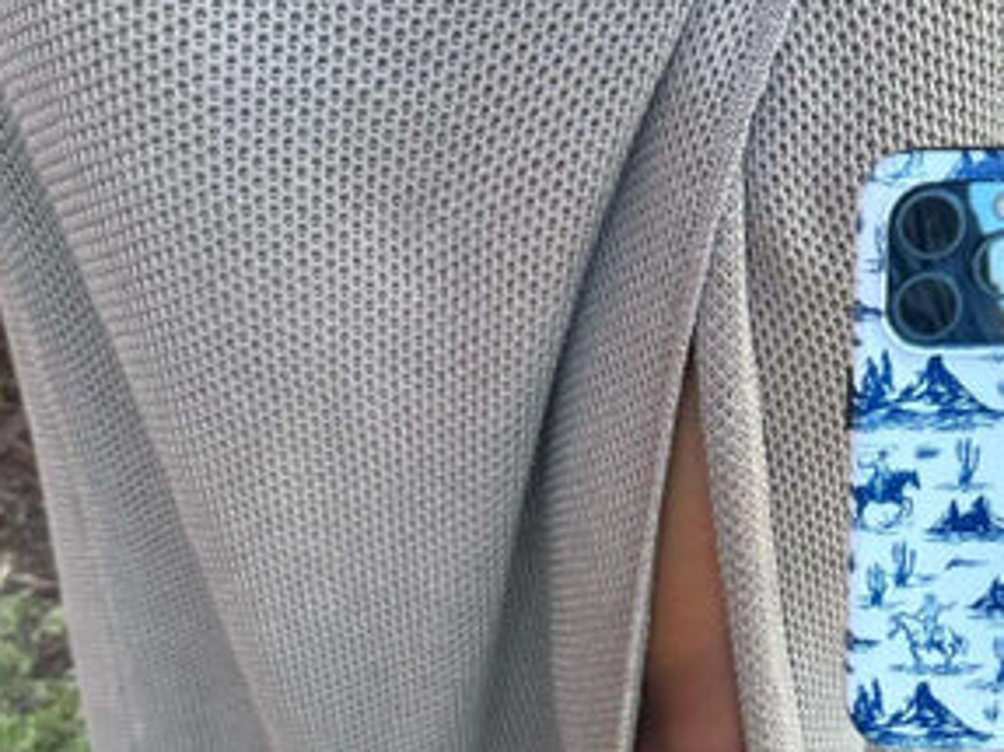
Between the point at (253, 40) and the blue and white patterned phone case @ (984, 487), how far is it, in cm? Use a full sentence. The direct distance between the blue and white patterned phone case @ (984, 487) and the point at (253, 40) works out to 22.8 centimeters.
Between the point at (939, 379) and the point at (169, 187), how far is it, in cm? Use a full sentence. The direct distance between the point at (169, 187) and the point at (939, 379) works out to 22.0 centimeters.
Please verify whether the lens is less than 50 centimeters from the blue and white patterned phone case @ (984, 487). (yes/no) No.
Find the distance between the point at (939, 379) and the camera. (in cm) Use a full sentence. The point at (939, 379) has a depth from the camera of 75.9 centimeters.
